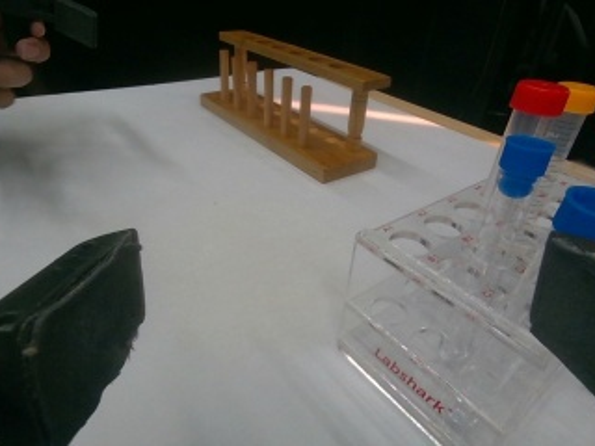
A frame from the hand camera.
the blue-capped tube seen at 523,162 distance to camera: 0.14 metres
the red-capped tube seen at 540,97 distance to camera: 0.17 metres
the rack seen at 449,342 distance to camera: 0.15 metres
